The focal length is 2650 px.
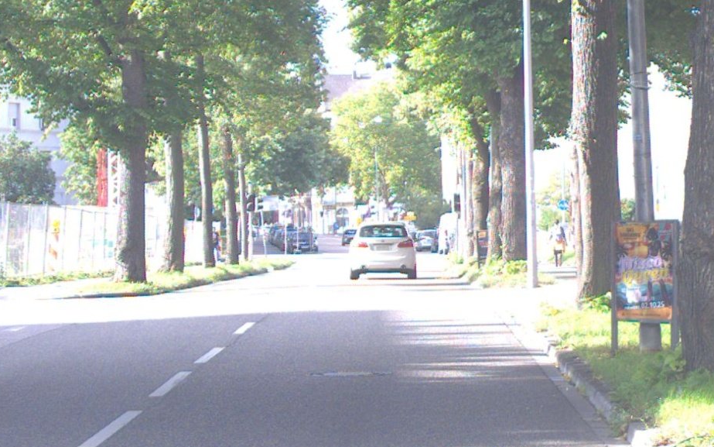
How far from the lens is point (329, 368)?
981 inches

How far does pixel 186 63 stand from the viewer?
60.5m

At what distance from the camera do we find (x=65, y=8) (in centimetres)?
5703

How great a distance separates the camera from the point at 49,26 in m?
57.8

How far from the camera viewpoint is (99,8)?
2237 inches

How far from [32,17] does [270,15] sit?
34.6 feet

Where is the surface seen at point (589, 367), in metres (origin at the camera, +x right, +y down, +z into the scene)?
(2.12, 1.30, 24.04)

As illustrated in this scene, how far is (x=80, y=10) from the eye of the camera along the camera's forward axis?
56.9 metres

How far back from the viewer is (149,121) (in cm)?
5845

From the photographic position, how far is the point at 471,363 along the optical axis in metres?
25.3

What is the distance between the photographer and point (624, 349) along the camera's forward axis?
2461 cm

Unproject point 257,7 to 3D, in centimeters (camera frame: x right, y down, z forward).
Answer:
(-253, -548, 6793)

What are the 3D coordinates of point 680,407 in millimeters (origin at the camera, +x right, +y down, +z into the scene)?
(2108, 1185, 17226)
